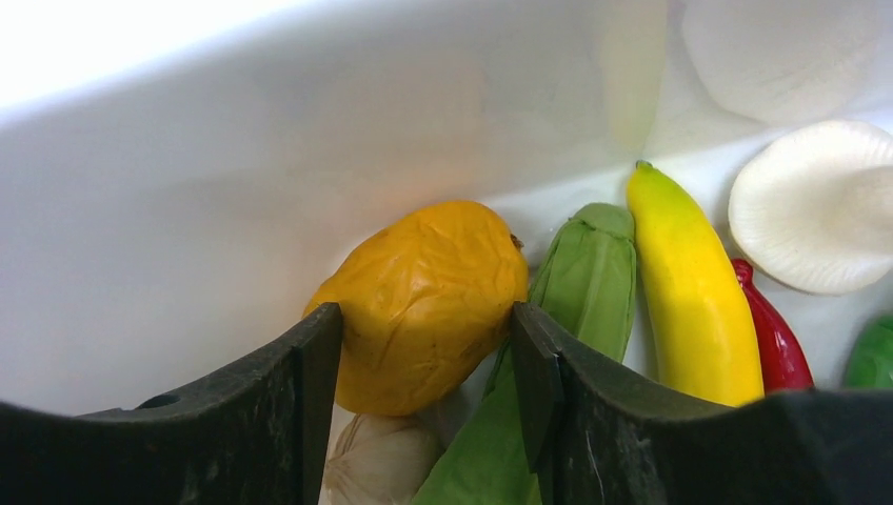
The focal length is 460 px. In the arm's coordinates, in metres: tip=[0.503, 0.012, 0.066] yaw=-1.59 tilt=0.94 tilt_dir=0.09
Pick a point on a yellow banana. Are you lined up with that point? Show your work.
Yellow banana: pixel (698, 310)
Going straight down, the gripper lands at: (428, 311)
Gap right in the picture ~ 0.090 m
Gap up in the picture ~ -0.001 m
Picture right, in the arm's axes = (cos(yaw), sin(yaw)) = (cos(-1.59), sin(-1.59)) = (-0.019, -1.000)
Picture up, in the arm's axes = (-sin(yaw), cos(yaw)) = (1.000, -0.019)
Move = gap right * picture right + gap up * picture up = 0.090 * (-0.019, -1.000) + (-0.001) * (1.000, -0.019) = (-0.003, -0.090) m
New position = tip + move = (0.503, 0.012) + (-0.003, -0.090) = (0.500, -0.078) m
Length of the move = sqrt((-0.003)**2 + (-0.090)**2) = 0.090 m
Lined up (within 0.02 m)? 0.090 >= 0.02, so no
